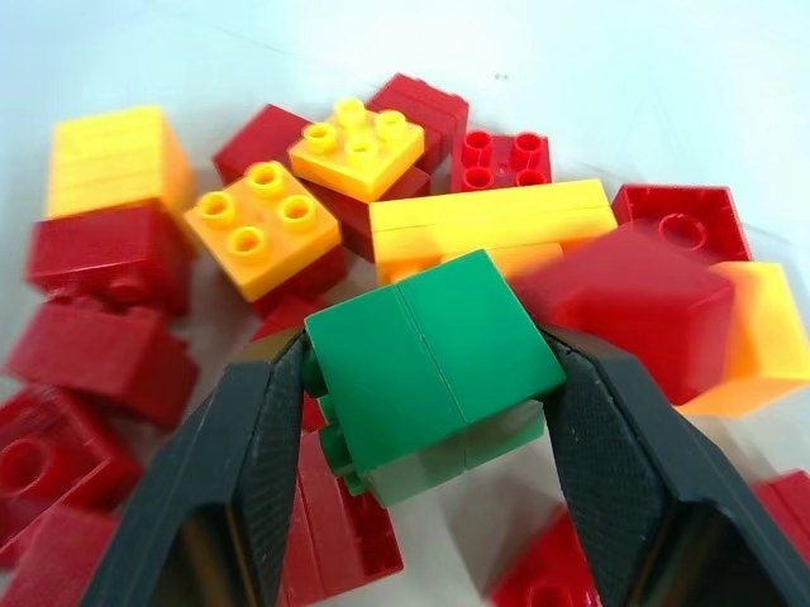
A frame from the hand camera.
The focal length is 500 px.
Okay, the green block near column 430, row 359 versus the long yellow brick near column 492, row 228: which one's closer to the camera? The green block is nearer.
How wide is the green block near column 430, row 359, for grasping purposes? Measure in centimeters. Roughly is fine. Roughly 4 centimeters.
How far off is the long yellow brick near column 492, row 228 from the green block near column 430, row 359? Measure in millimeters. It comes to 56 millimeters.
